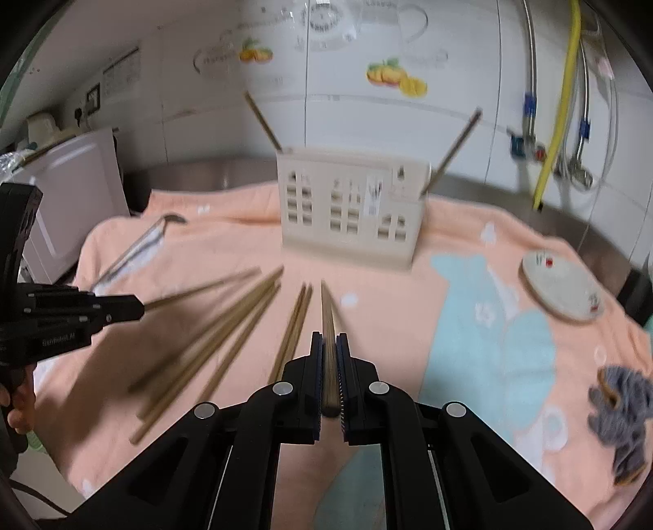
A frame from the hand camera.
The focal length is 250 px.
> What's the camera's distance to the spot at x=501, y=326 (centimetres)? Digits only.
24.9
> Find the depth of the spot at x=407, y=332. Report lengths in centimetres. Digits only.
24.9
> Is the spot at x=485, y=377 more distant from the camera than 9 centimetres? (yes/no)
yes
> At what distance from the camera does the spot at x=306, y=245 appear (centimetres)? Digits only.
35.0
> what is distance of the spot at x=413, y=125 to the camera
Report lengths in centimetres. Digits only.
34.0
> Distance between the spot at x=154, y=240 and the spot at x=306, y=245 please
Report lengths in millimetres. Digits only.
284
